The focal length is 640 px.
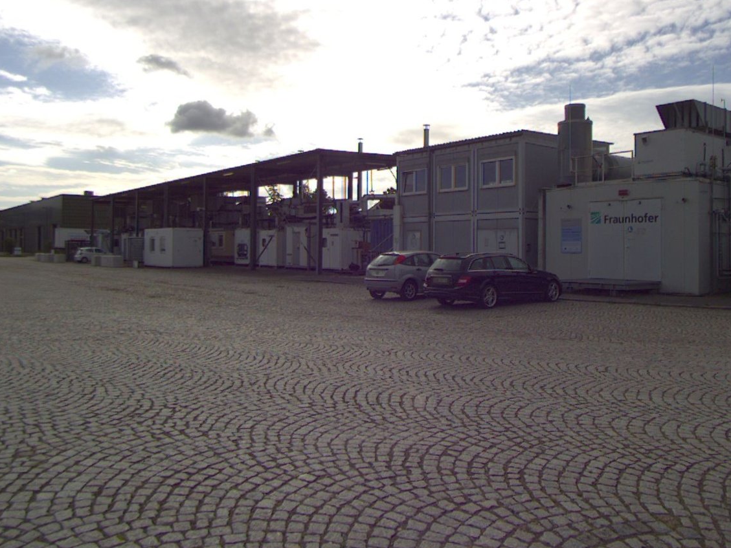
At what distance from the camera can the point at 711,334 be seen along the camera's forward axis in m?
11.9

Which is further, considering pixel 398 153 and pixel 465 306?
pixel 398 153

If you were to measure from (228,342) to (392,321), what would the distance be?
5.06 metres

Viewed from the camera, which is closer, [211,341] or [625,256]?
[211,341]

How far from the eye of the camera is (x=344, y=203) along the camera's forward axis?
38.4 meters

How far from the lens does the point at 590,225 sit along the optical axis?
22.0m

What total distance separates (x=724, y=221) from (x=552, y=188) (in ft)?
18.3

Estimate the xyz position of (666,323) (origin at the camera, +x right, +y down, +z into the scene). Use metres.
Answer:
(6.27, 0.98, 13.37)

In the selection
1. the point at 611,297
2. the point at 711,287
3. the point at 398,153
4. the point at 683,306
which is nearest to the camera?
the point at 683,306

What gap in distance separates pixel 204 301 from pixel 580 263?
1292 centimetres

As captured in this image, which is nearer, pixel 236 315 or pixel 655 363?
pixel 655 363

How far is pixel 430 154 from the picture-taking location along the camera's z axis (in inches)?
1100

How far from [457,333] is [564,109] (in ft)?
49.4

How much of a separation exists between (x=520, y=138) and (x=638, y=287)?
727 cm

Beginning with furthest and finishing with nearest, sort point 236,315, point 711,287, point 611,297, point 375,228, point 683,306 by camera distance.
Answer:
1. point 375,228
2. point 711,287
3. point 611,297
4. point 683,306
5. point 236,315

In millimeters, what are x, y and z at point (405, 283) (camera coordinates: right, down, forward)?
(1229, 256, 19720)

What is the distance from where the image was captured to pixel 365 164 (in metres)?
45.5

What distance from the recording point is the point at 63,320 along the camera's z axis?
11.8m

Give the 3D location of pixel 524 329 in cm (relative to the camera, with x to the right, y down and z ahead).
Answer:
(308, 103, 1238)

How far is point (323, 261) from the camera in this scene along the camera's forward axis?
3941cm

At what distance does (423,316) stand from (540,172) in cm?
1327

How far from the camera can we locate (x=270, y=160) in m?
43.6

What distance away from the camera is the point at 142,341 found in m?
8.88
